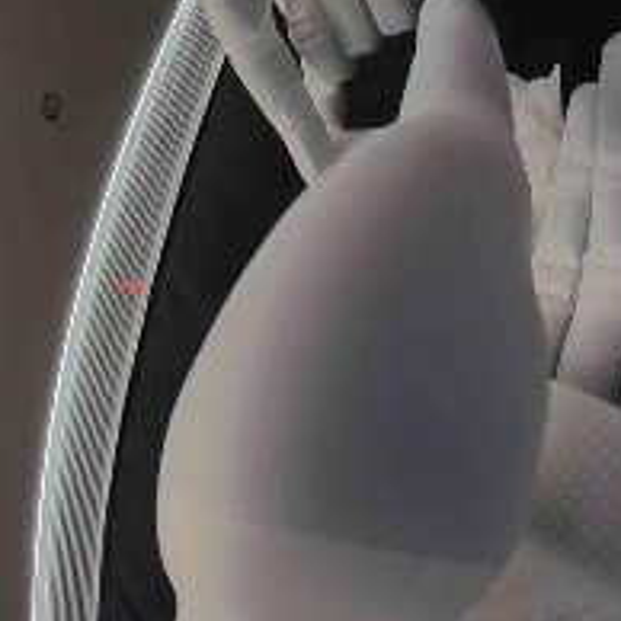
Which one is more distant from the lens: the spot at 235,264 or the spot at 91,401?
spot at 91,401

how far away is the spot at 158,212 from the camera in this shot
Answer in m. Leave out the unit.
1.35

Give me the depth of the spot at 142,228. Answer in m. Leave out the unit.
1.33

